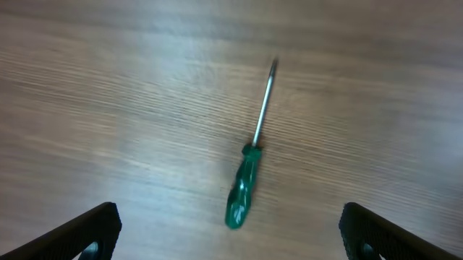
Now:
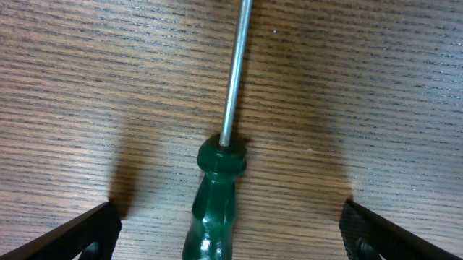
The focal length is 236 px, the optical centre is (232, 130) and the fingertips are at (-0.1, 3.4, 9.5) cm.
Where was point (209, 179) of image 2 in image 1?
[245, 160]
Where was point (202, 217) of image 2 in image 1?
[242, 180]
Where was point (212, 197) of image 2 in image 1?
[247, 170]
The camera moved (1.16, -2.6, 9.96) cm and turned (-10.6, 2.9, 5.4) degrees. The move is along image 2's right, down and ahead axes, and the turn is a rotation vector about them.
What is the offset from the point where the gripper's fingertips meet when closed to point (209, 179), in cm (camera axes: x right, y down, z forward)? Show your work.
In image 1: (245, 160)
Lens distortion: small
Corrected for the turn = (245, 160) rotated by (10.6, -2.9, -5.4) degrees = (234, 115)
Disparity in y = 115 - 179 = -64 px
Pixels from centre = 115 - 130 = -15 px
Depth = (focal length × move down - pixels from centre × move ahead) / disparity = (236 × (-2.6) - (-15) × 9.96) / (-64) = (-613.6 - (-149.4)) / (-64) = -464.2 / (-64) = 7.3 cm
Right of the camera = (x - centre x) × depth / focal length = (209 - 232) × 7.3 / 236 = -0.7 cm
Down from the camera = (y - centre y) × depth / focal length = (179 - 130) × 7.3 / 236 = 1.5 cm
Offset = (right, down, depth) - fingertips = (-0.7, 1.5, 7.3) - (-0.1, 3.4, 9.5) = (-0.6, -1.9, -2.2) cm
Is that point where the fingertips would close? no
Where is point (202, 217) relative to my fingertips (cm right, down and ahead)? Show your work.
In image 1: (242, 180)
Lens distortion: small
Corrected for the turn = (242, 180) rotated by (10.6, -2.9, -5.4) degrees = (232, 135)
Disparity in y = 135 - 217 = -82 px
Pixels from centre = 135 - 130 = 5 px
Depth = (focal length × move down - pixels from centre × move ahead) / disparity = (236 × (-2.6) - 5 × 9.96) / (-82) = (-613.6 - 49.8) / (-82) = -663.4 / (-82) = 8.1 cm
Right of the camera = (x - centre x) × depth / focal length = (202 - 232) × 8.1 / 236 = -1.0 cm
Down from the camera = (y - centre y) × depth / focal length = (217 - 130) × 8.1 / 236 = 3.0 cm
Offset = (right, down, depth) - fingertips = (-1.0, 3.0, 8.1) - (-0.1, 3.4, 9.5) = (-0.9, -0.4, -1.4) cm
Is that point where the fingertips would close? yes
